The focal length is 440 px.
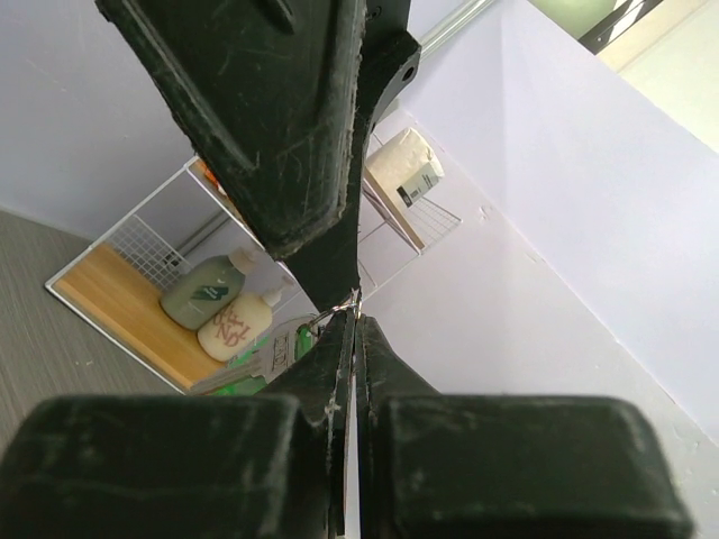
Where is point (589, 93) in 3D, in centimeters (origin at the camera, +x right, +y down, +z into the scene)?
(42.9, -32.9, 81.9)

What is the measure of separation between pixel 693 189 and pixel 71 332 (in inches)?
38.22

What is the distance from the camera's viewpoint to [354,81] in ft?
0.248

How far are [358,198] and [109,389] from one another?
1.636ft

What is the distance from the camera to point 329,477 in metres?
0.057

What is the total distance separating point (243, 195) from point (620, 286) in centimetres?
82.0

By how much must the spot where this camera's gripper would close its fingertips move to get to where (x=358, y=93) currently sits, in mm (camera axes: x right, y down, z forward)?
(2, -88, 27)

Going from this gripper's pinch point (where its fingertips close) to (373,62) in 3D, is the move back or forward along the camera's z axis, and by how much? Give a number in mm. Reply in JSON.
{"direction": "forward", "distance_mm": 30}

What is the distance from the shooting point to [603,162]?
0.791 metres

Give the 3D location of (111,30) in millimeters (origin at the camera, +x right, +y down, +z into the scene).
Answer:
(-320, -306, 559)

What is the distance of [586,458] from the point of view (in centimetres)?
3.1

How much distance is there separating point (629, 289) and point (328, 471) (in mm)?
827

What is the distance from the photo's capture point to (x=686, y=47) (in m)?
0.894

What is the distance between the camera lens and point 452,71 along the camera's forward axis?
0.917 meters

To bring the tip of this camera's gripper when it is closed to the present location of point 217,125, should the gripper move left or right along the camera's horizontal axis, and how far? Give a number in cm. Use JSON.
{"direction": "left", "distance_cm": 2.1}

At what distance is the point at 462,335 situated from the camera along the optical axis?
0.793 m

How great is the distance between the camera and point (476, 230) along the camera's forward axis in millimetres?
831

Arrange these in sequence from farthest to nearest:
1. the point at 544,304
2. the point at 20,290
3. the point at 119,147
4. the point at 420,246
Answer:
the point at 544,304, the point at 119,147, the point at 420,246, the point at 20,290

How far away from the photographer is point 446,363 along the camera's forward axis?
0.789 m

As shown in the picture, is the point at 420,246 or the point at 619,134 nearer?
the point at 420,246

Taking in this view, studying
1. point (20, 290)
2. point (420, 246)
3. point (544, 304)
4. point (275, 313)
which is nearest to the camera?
point (20, 290)

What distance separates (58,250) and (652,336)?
3.044 ft

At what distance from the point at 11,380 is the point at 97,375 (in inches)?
4.10

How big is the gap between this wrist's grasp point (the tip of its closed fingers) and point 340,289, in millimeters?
17

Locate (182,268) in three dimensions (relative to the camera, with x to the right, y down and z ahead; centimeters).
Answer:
(-33.1, 0.0, 81.3)

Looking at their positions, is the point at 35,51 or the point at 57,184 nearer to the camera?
the point at 35,51

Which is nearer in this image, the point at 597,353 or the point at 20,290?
the point at 20,290
